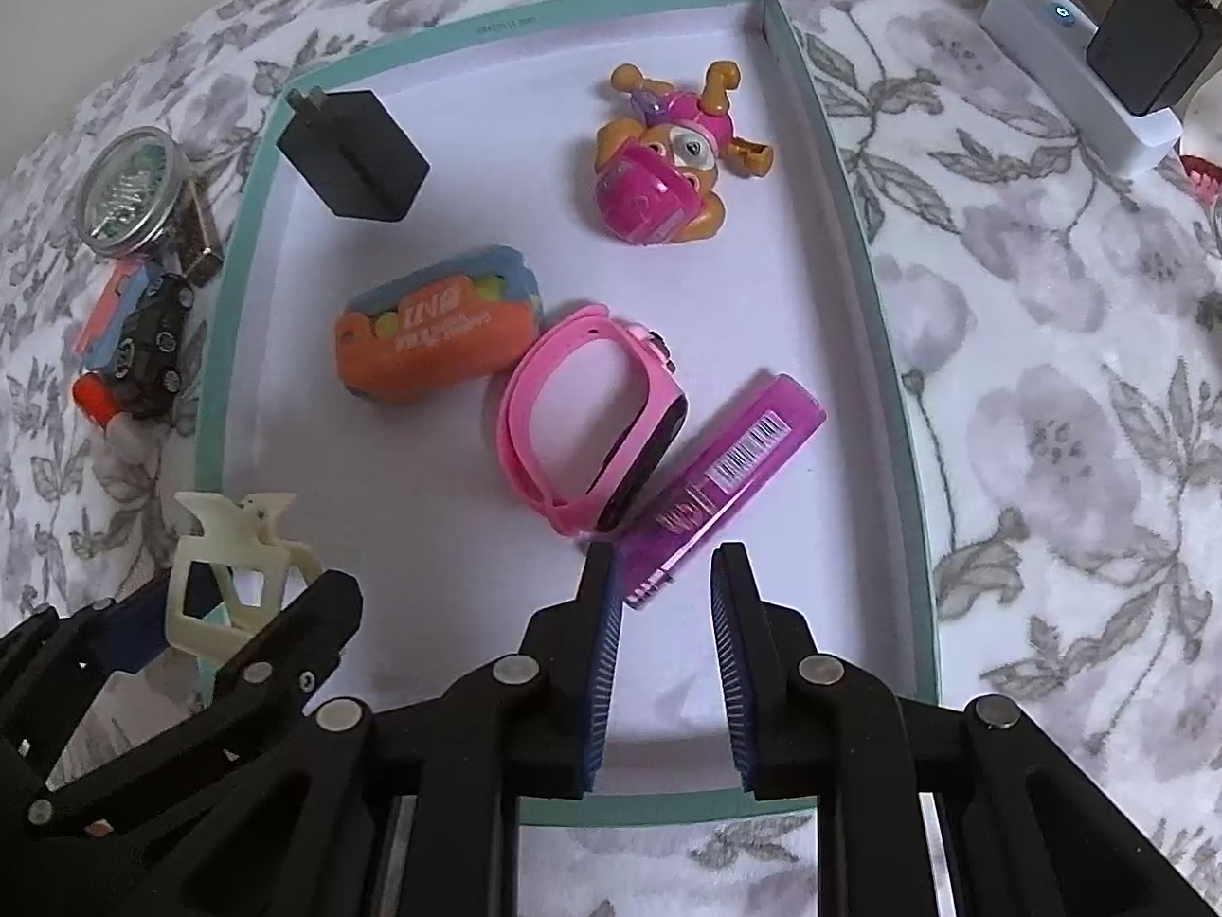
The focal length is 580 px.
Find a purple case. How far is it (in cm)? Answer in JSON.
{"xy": [736, 463], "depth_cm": 16.2}
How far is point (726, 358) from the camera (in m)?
0.183
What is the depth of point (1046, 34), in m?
0.190
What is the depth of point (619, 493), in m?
0.154
